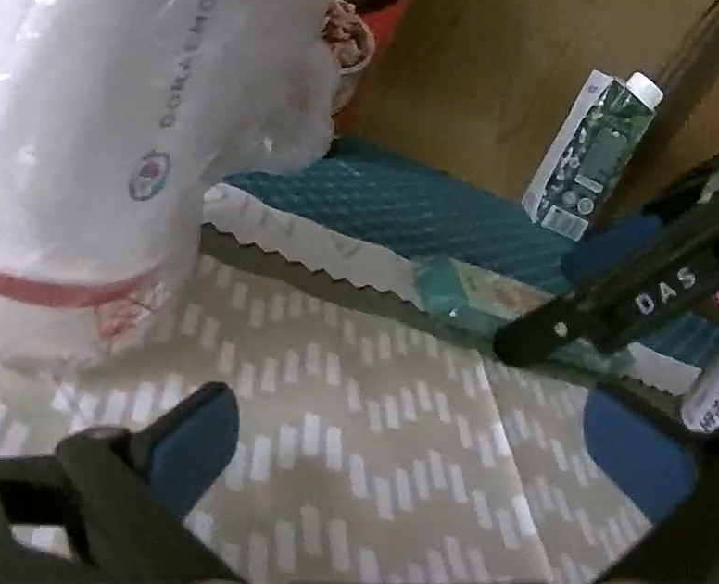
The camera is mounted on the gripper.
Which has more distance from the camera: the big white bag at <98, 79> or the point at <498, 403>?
The point at <498, 403>
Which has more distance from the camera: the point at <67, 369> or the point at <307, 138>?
The point at <307, 138>
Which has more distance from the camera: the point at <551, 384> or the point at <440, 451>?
The point at <551, 384>
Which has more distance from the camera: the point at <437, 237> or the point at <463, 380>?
The point at <437, 237>
